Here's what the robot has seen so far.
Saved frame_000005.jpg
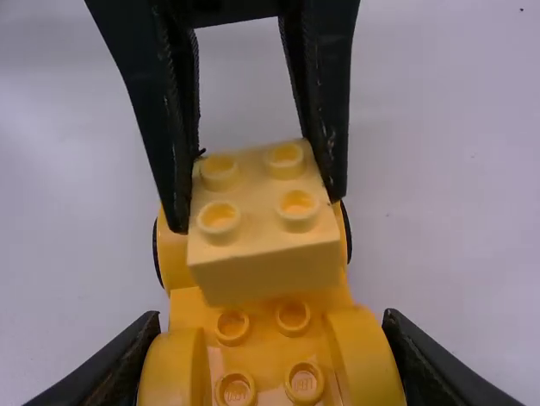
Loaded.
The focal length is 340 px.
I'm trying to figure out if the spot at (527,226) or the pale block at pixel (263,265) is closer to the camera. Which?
the pale block at pixel (263,265)
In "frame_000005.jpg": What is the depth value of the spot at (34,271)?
13.0 cm
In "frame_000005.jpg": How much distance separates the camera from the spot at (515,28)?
24.3 cm
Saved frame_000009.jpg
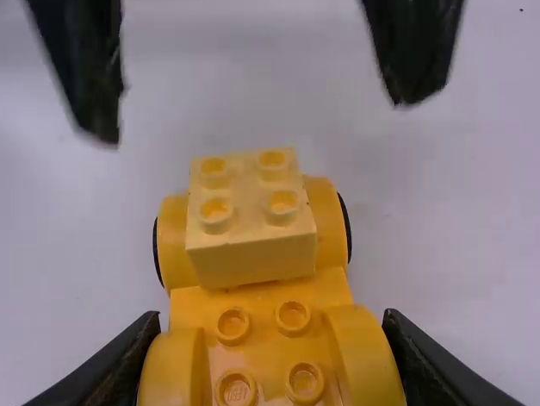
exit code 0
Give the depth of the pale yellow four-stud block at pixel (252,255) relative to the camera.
8.5 cm
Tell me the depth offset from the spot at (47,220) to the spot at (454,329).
-4.1 cm
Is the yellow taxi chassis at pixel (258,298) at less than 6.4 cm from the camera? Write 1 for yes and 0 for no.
0
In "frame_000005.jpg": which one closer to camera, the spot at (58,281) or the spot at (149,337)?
the spot at (149,337)
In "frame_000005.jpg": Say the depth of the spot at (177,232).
8.1 cm
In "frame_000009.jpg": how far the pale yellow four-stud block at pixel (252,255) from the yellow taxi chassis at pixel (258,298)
1.5 cm
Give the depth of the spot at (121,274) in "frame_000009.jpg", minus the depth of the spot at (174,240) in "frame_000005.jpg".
3.3 cm
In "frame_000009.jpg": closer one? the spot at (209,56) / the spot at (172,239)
the spot at (172,239)
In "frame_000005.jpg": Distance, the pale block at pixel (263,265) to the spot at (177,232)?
2.3 cm
